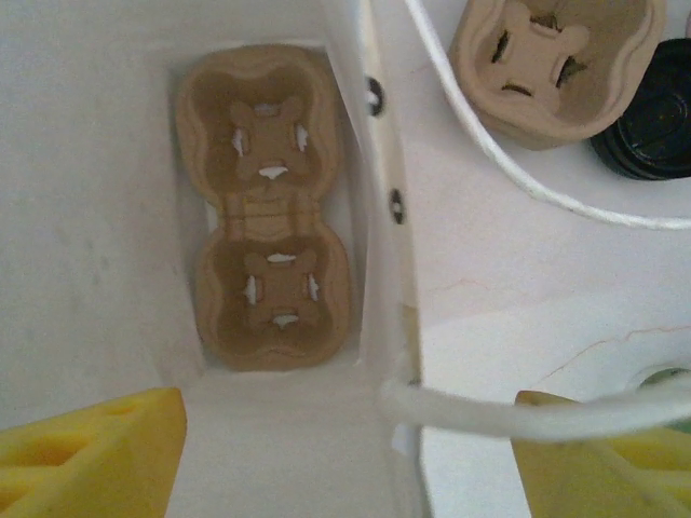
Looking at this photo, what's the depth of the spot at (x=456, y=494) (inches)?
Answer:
It's roughly 13.8 in from the lens.
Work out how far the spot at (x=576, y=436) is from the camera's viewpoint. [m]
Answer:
Looks like 0.072 m.
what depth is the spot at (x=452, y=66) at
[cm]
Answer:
It's about 25.5 cm away.
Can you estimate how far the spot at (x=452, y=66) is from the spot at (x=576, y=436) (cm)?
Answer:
I'd say 23.7 cm.
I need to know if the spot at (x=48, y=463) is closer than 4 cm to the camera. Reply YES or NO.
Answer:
NO.
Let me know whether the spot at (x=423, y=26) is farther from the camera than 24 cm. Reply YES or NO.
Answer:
YES.
